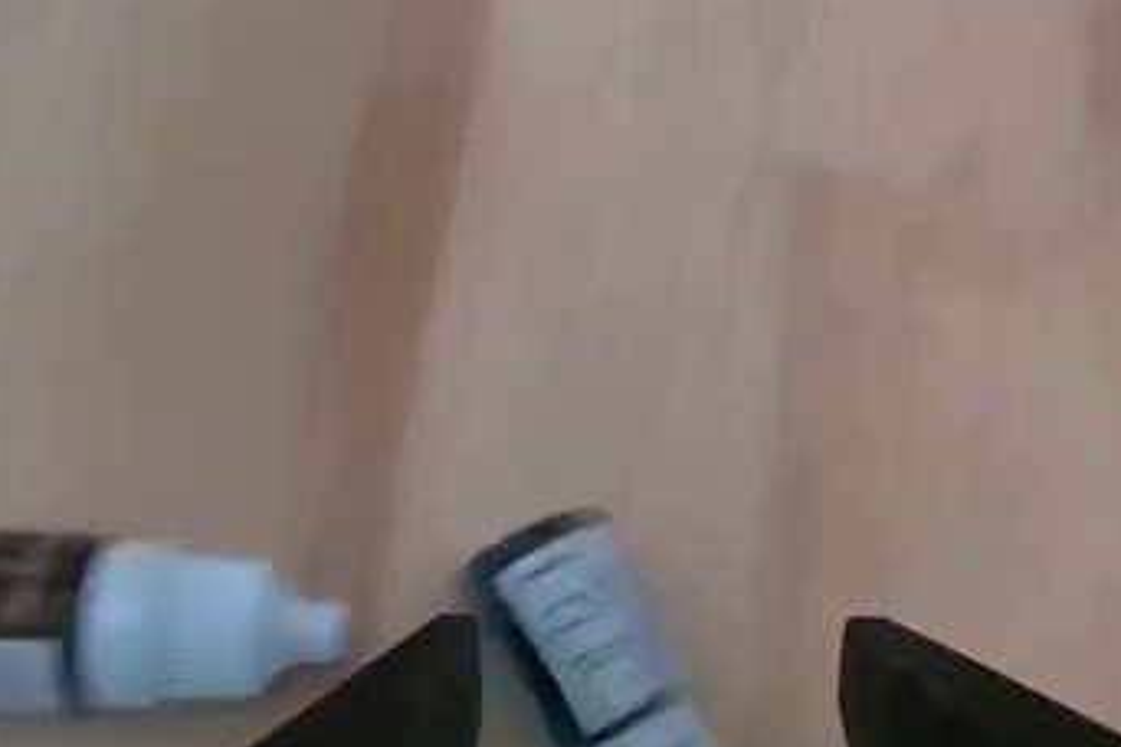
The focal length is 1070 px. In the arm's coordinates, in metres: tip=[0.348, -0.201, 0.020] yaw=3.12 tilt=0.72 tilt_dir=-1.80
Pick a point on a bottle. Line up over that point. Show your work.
Bottle: at (4, 624)
Spot straight below the gripper: (645, 687)
Error right in the image ≈ -0.068 m
Error up in the image ≈ 0.005 m
Image right, in the arm's axes = (cos(yaw), sin(yaw)) = (cos(3.12), sin(3.12)) = (-1.000, 0.022)
Image up, in the arm's axes = (-sin(yaw), cos(yaw)) = (-0.022, -1.000)
Move = error right * image right + error up * image up = -0.068 * (-1.000, 0.022) + 0.005 * (-0.022, -1.000) = (0.068, -0.006) m
Goal = tip + move = (0.348, -0.201) + (0.068, -0.006) = (0.416, -0.207) m
Distance to move = sqrt(0.068^2 + (-0.006)^2) = 0.068 m
Lined up before the move (within 0.02 m)? 0.068 >= 0.02, so no
